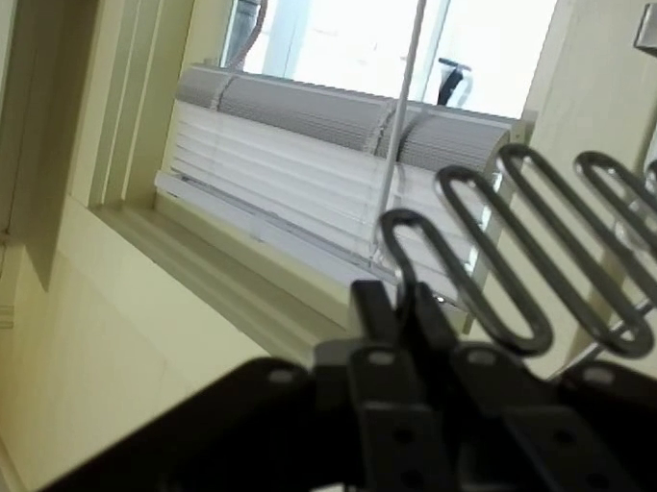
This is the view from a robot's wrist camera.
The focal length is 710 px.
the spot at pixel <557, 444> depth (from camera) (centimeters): 10
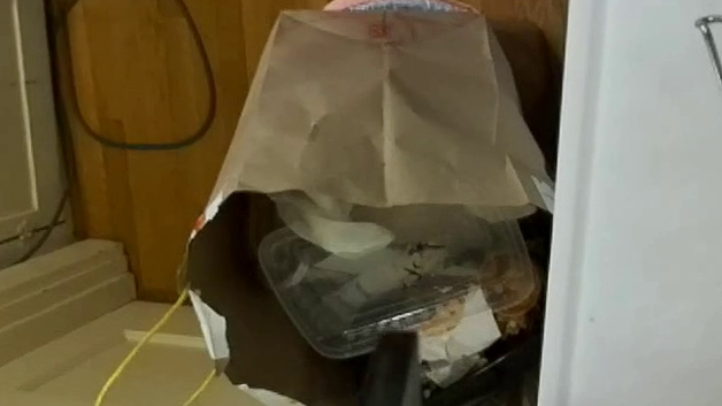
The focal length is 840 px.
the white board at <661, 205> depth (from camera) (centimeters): 46
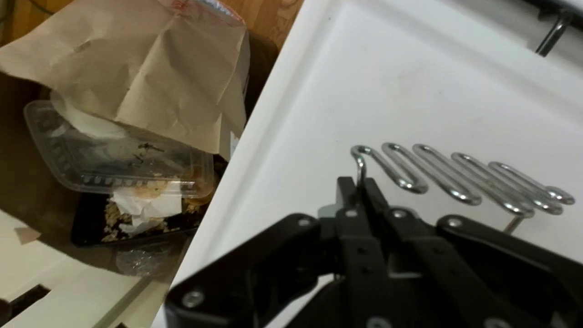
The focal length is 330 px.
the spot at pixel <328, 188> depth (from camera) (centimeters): 21
